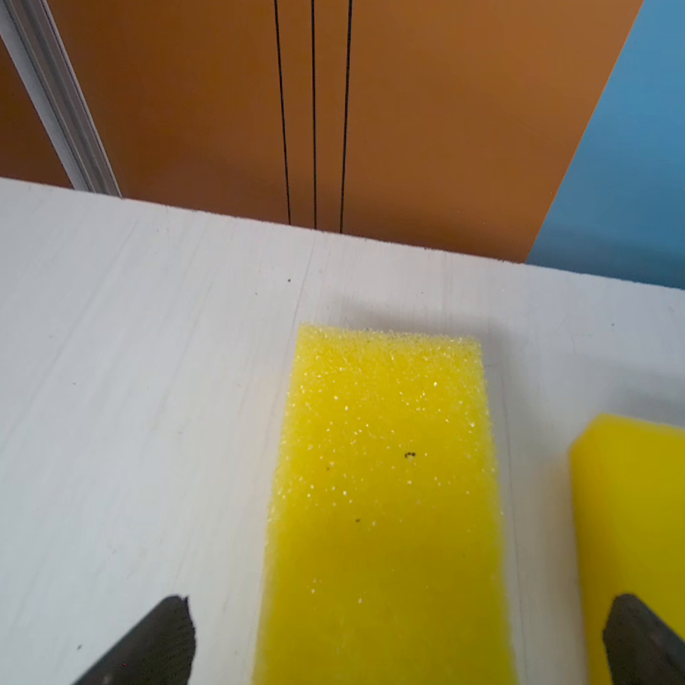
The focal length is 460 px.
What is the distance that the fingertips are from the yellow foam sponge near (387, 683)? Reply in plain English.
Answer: 0.9 inches away.
